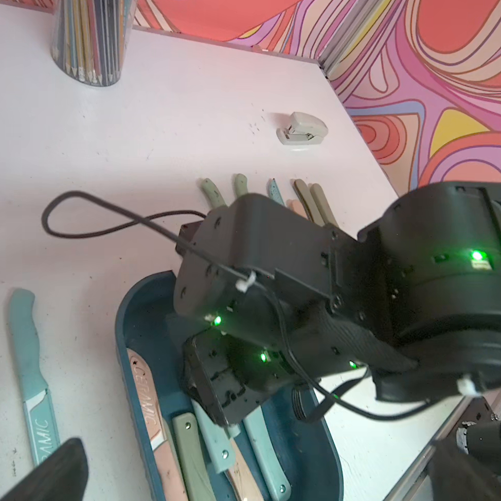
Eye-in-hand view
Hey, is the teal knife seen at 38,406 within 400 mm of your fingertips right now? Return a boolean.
True

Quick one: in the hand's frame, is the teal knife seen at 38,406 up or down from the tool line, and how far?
129 mm down

